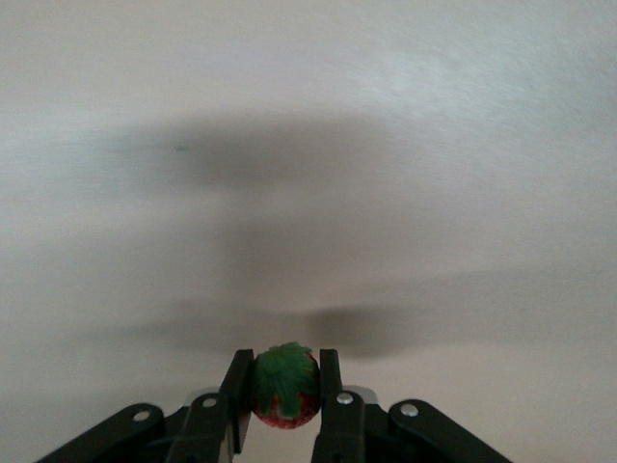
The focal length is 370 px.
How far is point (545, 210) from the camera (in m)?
0.16
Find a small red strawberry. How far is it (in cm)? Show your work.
Position in the image: (285, 371)
Opposite edges: (285, 343), (285, 427)
Size in the image = 427 − 343 = 84 px
True size ≈ 3.2 cm
Depth = focal length × true size / size in the image = 370 × 3.2 / 84 = 14.1 cm
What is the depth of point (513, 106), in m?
0.15
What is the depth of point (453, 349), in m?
0.19
